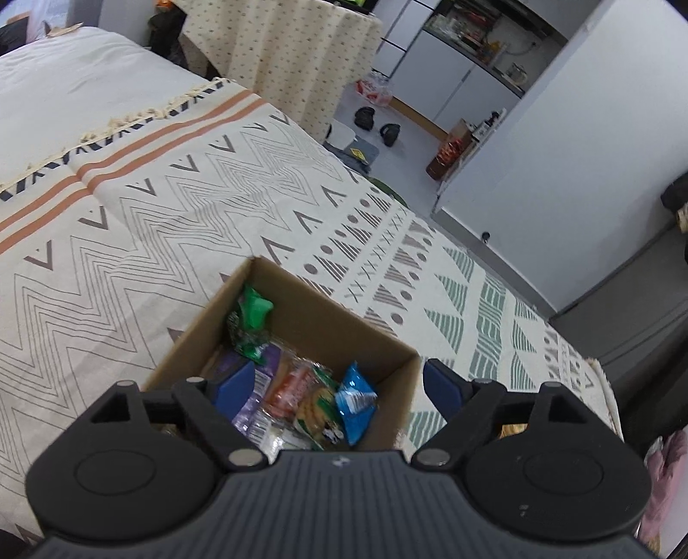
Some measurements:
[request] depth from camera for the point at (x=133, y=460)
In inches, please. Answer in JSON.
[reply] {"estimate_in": 1.9}
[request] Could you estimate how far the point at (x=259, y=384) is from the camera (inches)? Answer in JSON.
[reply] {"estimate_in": 9.1}
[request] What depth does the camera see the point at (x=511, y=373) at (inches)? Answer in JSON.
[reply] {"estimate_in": 17.1}
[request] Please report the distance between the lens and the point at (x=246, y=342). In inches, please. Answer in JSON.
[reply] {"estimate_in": 9.3}
